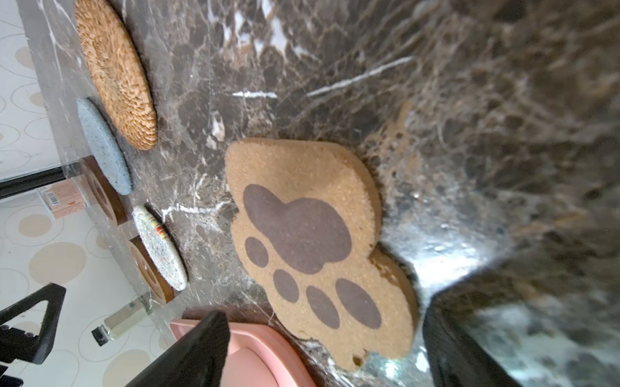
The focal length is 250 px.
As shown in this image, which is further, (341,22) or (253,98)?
(253,98)

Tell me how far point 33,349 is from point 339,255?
14.36 inches

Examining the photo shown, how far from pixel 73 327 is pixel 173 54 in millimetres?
871

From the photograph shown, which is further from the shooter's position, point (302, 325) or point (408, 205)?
point (302, 325)

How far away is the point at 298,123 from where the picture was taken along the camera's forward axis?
3.97 inches

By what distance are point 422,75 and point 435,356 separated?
88 millimetres

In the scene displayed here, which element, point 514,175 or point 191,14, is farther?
point 191,14

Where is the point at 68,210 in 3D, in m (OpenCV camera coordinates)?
(-0.553, 0.034, 0.612)

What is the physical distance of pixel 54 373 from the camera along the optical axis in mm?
665

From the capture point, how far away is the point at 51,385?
658 mm

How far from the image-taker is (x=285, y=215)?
0.12 m

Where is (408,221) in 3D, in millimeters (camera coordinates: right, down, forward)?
(35, 9, 86)

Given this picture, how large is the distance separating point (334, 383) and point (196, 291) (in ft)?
0.68

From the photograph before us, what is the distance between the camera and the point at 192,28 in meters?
0.12

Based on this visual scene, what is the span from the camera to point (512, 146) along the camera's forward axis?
0.190ft

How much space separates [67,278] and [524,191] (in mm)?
987

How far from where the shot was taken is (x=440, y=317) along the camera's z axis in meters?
0.08

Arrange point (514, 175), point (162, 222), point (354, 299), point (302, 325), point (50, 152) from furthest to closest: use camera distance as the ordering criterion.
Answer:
point (50, 152)
point (162, 222)
point (302, 325)
point (354, 299)
point (514, 175)

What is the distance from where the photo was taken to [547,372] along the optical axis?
7.5 cm

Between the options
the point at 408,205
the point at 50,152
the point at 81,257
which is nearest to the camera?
the point at 408,205

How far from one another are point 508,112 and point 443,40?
0.02 m

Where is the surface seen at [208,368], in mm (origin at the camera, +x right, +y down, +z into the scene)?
(-33, 54, 88)

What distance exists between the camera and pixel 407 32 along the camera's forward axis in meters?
0.06
